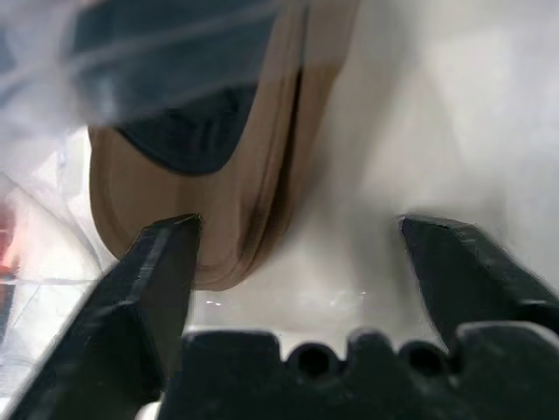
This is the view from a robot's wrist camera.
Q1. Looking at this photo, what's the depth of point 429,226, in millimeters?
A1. 85 millimeters

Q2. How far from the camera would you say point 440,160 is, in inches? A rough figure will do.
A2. 4 inches

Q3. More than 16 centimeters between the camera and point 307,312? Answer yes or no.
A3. No

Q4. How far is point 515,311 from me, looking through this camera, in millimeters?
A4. 61 millimeters

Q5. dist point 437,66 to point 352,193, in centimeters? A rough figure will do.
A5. 5 centimeters

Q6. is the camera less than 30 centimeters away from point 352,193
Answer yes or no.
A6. Yes

